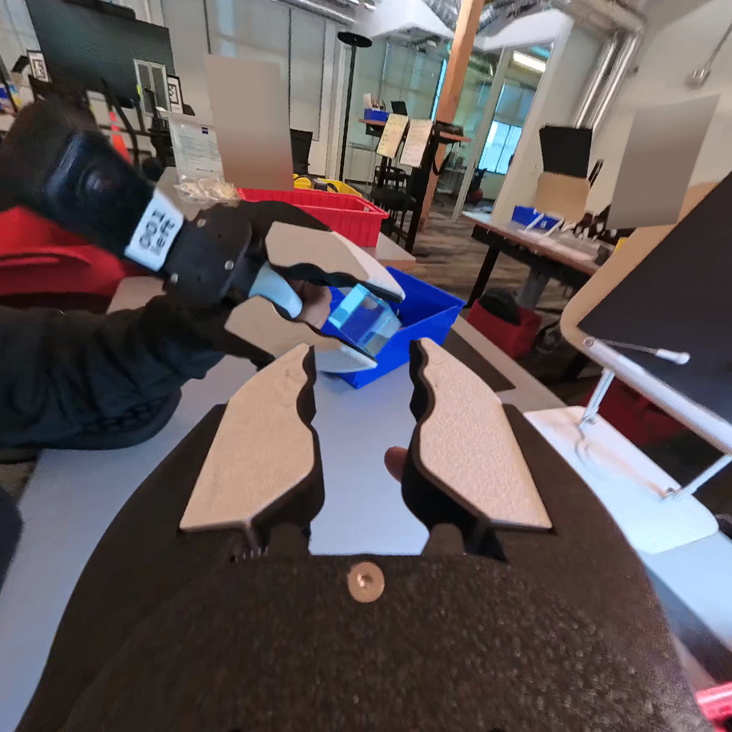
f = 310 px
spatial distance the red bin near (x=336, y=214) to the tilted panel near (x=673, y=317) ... 77.3 centimeters.
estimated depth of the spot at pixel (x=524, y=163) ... 444.4 centimeters.
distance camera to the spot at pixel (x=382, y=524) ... 33.7 centimeters.
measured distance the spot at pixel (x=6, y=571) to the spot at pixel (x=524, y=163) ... 581.9 centimeters.
